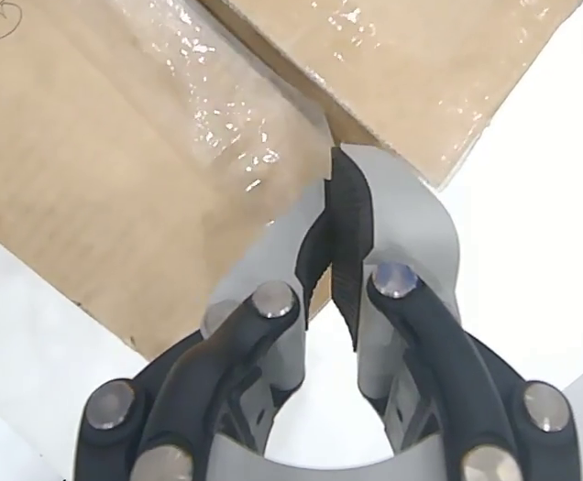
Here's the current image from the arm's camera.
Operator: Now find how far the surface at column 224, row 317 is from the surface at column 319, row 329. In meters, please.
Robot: 0.288 meters.
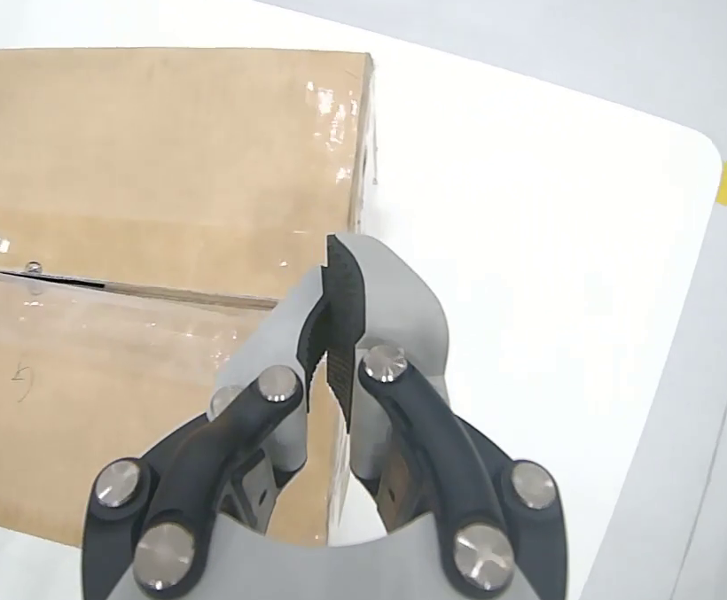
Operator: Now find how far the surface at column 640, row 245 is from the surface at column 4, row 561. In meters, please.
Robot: 0.585 meters.
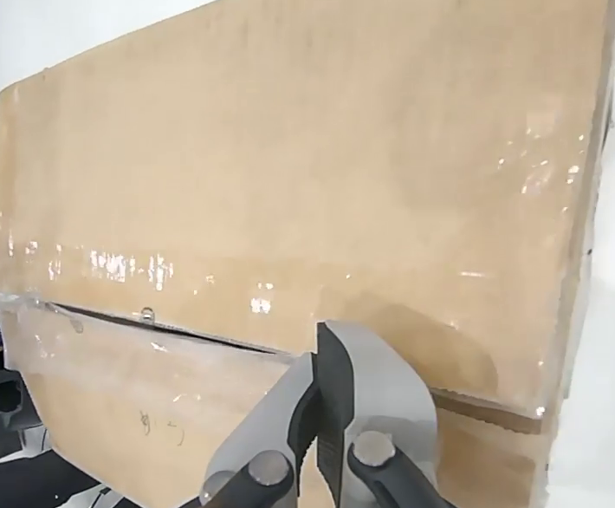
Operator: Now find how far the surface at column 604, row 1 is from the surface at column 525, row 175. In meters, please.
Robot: 0.040 meters.
